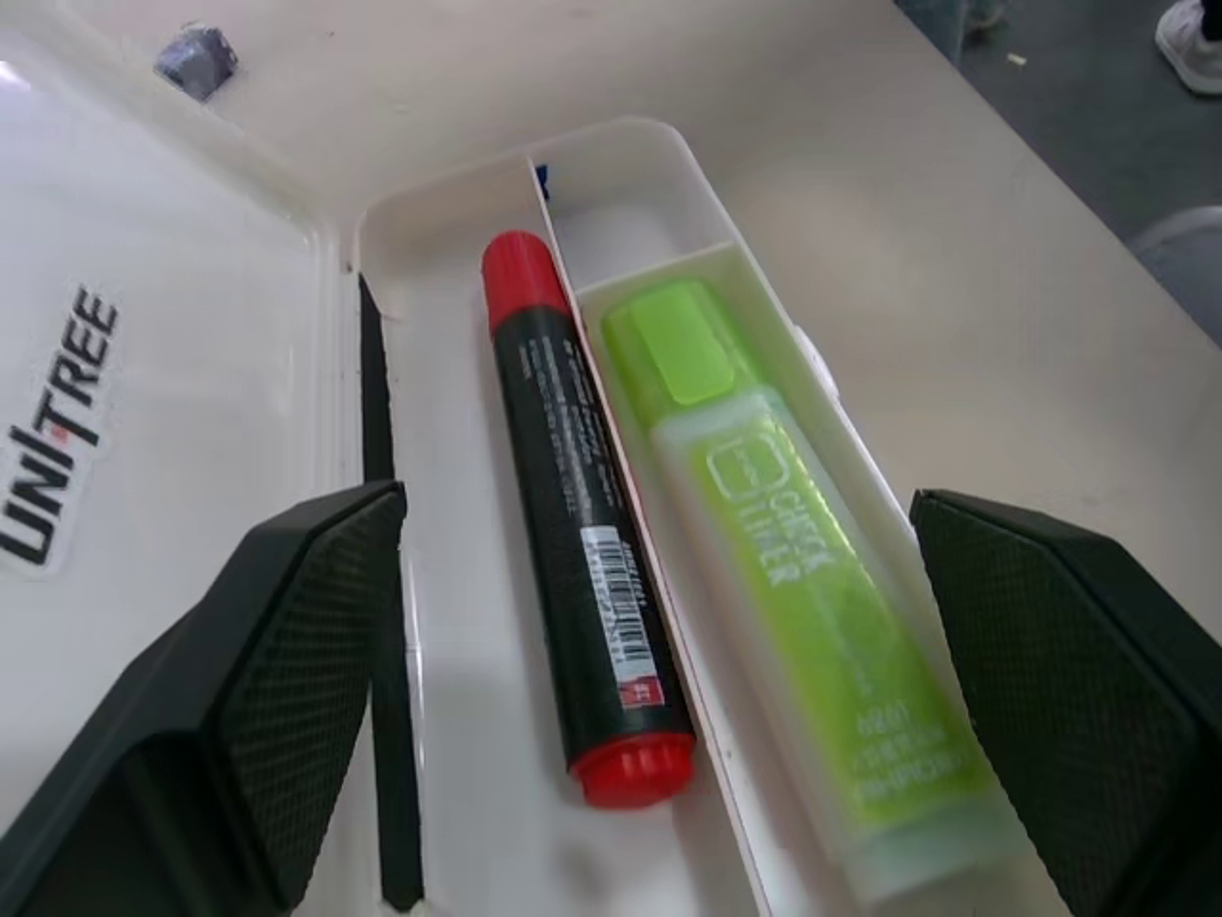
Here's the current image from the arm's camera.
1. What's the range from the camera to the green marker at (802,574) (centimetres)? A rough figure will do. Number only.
11
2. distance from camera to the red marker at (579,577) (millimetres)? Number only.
118
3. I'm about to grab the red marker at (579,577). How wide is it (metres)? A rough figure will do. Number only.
0.02
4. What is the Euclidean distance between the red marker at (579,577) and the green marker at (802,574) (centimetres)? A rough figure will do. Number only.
3
